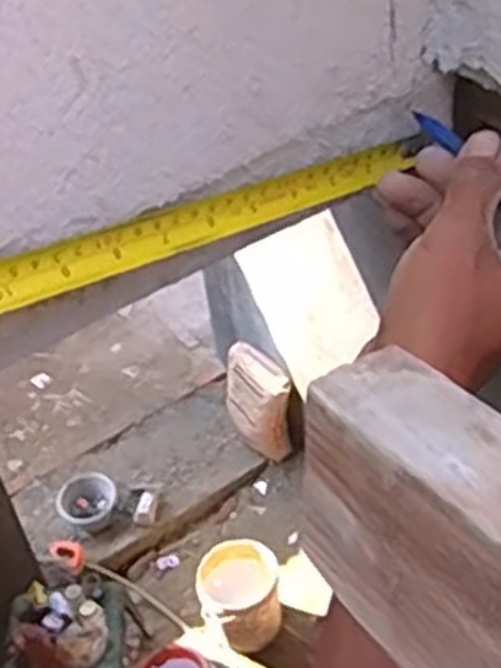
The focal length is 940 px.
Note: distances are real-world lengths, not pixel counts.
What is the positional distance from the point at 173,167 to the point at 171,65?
48mm

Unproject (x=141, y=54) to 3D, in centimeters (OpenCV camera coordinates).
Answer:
(-4.5, -11.6, 38.6)

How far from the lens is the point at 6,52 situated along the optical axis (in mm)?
353

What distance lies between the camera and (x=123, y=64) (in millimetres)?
384

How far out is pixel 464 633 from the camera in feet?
0.680

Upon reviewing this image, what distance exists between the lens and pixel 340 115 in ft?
1.539

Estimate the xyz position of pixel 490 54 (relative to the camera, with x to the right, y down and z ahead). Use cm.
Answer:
(11.8, -13.8, 45.3)

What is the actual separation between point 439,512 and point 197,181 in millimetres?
267

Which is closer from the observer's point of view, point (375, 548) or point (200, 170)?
point (375, 548)

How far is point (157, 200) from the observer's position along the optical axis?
42.9 centimetres

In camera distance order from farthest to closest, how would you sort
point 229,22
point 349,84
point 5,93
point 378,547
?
point 349,84
point 229,22
point 5,93
point 378,547

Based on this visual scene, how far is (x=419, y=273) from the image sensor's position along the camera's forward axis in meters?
0.411

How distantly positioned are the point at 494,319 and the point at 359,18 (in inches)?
6.27

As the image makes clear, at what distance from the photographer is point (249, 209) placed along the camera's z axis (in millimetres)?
453

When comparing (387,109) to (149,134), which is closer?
(149,134)

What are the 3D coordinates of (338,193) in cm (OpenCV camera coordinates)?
(4.5, -7.3, 48.1)

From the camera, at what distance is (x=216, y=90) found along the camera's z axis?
1.368 ft

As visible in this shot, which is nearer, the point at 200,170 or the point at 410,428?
the point at 410,428

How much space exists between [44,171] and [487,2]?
0.732ft

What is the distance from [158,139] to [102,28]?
2.31 inches

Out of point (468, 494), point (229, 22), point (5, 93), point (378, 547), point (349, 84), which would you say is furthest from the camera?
point (349, 84)

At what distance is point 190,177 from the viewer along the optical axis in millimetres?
435

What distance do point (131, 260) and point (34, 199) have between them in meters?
0.052
